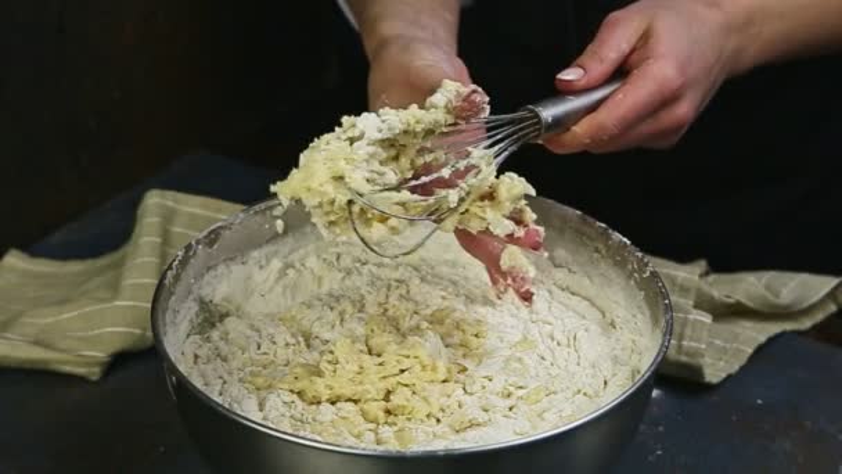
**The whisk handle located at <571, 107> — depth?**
I'd say 97.7 cm.

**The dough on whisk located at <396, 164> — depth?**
I'd say 95.9 cm.

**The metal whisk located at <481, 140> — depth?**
I'd say 98.3 cm.

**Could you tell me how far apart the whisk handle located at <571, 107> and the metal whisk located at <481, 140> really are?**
roughly 6.1 cm

